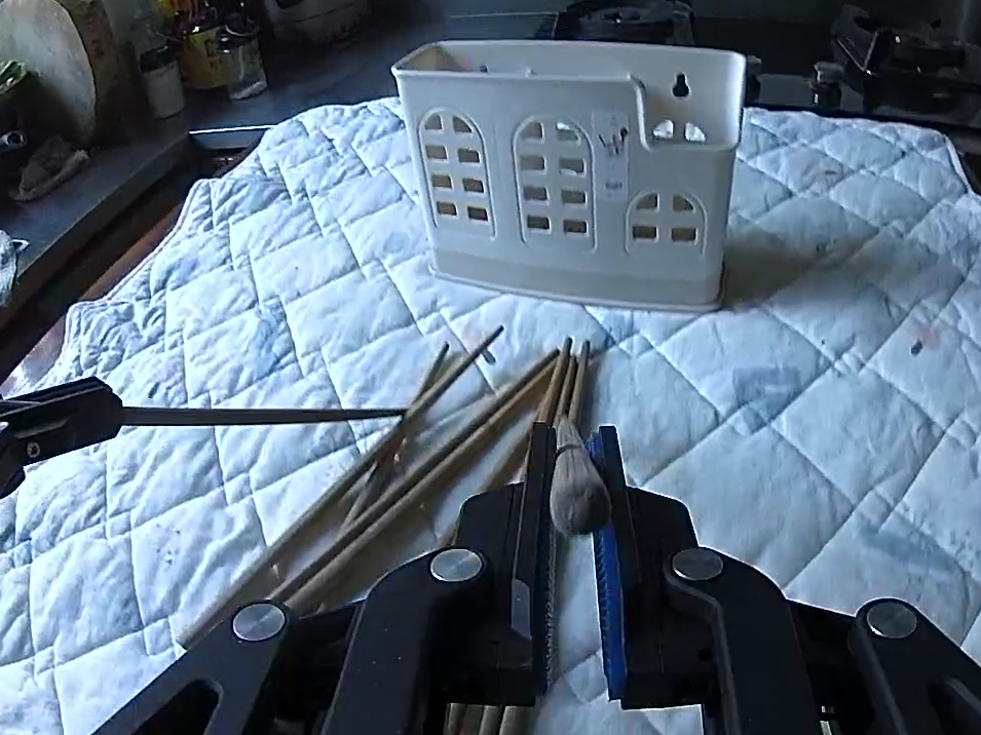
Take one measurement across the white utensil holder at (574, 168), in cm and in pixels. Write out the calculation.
Actual size ≈ 15.7 cm
Edge pixels: (552, 297), (571, 41)
Size in the image = √((571 - 552)² + (297 - 41)²) = 257 px
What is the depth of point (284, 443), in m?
0.30
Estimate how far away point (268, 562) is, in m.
0.24
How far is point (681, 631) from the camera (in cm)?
6.8
